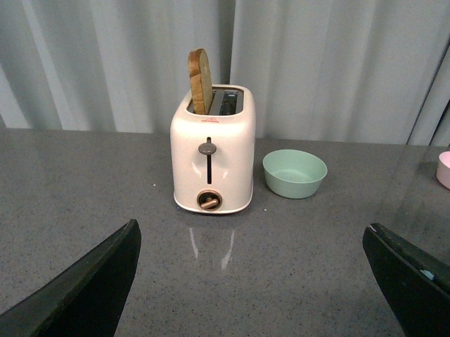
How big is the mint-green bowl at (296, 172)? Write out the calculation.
Actual size ≈ 11.1 cm
Edge pixels: (265, 174), (325, 174)
Size in the image = 325 − 265 = 60 px
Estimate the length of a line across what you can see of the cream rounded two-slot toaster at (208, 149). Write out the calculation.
Actual size ≈ 12.1 cm
Edge pixels: (171, 149), (254, 149)
Size in the image = 254 − 171 = 83 px
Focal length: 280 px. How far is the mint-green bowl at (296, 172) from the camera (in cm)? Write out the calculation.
Depth = focal length × actual size / size in the image = 280 × 11.1 / 60 = 51.8 cm
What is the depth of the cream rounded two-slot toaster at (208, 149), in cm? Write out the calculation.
Depth = focal length × actual size / size in the image = 280 × 12.1 / 83 = 40.8 cm
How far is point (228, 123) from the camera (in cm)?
38.7
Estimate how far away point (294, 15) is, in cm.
56.8
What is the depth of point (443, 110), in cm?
65.4
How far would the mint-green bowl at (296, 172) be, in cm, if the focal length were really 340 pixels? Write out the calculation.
Depth = focal length × actual size / size in the image = 340 × 11.1 / 60 = 62.9 cm
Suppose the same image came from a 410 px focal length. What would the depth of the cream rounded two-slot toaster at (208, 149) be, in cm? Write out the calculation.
Depth = focal length × actual size / size in the image = 410 × 12.1 / 83 = 59.8 cm
